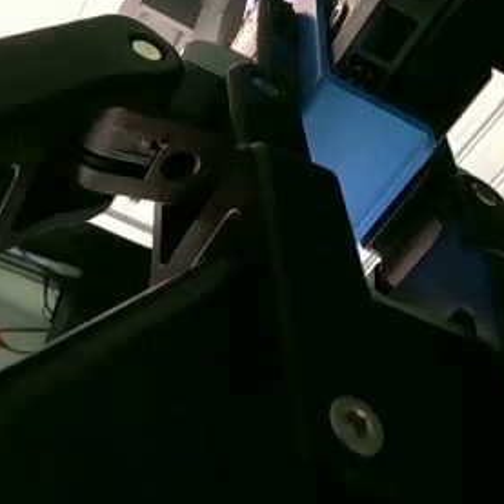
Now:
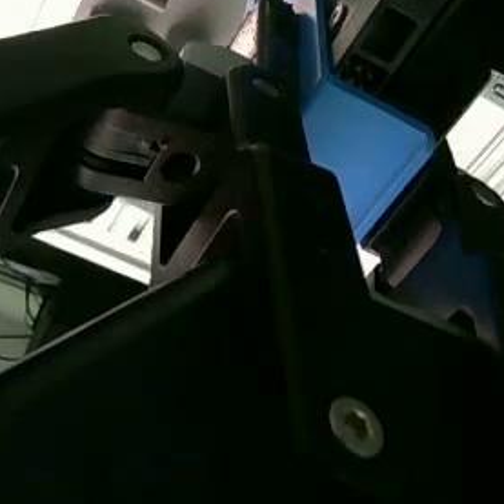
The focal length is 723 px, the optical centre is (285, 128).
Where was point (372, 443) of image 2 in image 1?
on the gripper
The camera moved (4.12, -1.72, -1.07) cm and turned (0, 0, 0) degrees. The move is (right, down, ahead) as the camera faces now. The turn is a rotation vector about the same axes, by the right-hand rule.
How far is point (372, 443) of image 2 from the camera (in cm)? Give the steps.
In image 1: it moves with the camera, so can't triangulate
Depth by eye ≈ 6.6 cm
